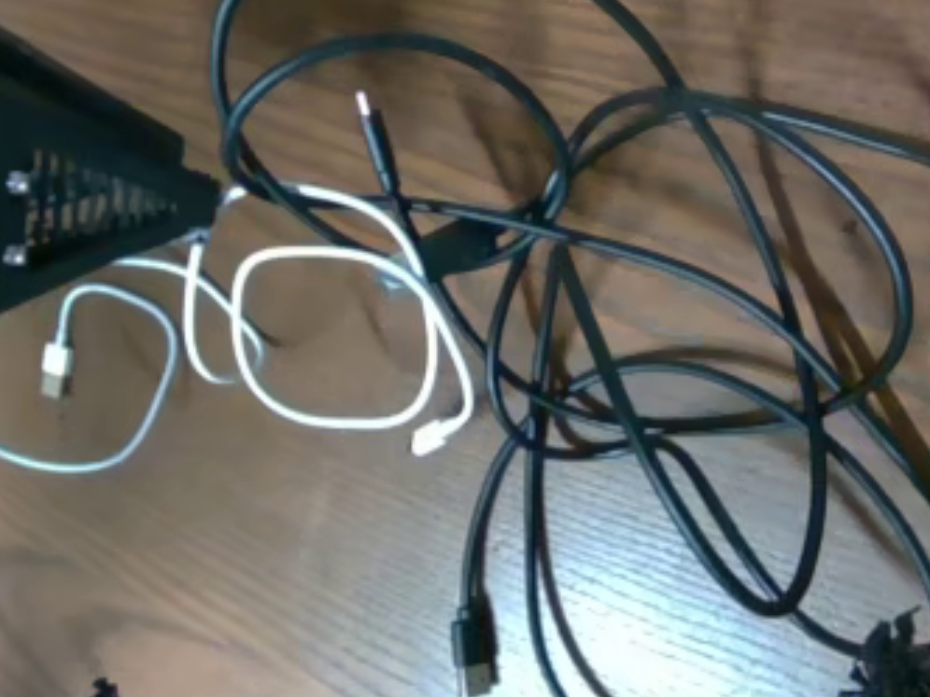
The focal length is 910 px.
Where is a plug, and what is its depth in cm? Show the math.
Pixel: (474, 628)
Edge pixels: (473, 597), (473, 695)
Apparent size = 695 - 597 = 98 px
Actual size: about 3.7 cm
Distance = focal length * actual size / apparent size = 910 * 3.7 / 98 = 34.4 cm
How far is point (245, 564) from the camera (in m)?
0.414
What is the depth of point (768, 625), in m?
0.309
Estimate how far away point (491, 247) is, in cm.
31.4
